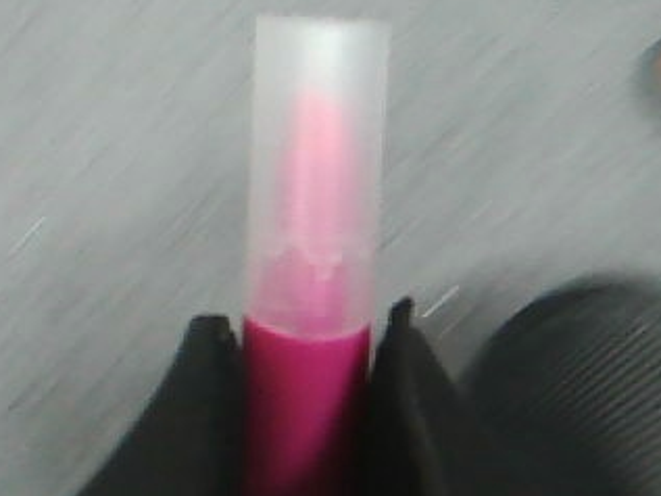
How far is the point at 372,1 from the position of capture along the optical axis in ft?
1.233

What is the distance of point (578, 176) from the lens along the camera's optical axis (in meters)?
0.359

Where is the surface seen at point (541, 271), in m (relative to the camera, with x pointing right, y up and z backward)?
(0.069, -0.007, -0.344)

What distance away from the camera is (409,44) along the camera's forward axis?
371mm

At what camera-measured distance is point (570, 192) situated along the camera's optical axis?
357 mm

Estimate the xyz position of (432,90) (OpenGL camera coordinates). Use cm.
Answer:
(3.7, 5.6, -36.5)

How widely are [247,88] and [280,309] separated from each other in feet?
0.838

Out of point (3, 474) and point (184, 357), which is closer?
point (184, 357)

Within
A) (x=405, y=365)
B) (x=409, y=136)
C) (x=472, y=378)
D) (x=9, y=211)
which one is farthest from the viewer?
(x=409, y=136)

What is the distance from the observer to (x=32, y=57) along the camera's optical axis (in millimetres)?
346

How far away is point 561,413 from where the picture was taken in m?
0.248

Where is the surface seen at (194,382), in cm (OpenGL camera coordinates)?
(-1.3, -1.2, -9.8)

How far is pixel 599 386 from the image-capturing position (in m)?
0.246

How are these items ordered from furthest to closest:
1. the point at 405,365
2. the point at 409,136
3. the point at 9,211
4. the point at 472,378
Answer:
the point at 409,136, the point at 9,211, the point at 472,378, the point at 405,365

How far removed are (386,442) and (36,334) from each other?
0.233m

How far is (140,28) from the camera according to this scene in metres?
0.357

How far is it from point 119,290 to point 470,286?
11.2 cm

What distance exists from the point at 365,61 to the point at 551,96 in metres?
0.271

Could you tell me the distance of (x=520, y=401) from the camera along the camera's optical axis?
0.246m

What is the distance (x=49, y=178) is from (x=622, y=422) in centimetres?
18.9

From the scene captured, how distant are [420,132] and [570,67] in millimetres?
66

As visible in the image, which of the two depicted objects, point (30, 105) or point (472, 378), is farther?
point (30, 105)

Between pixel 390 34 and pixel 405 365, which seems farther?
pixel 390 34
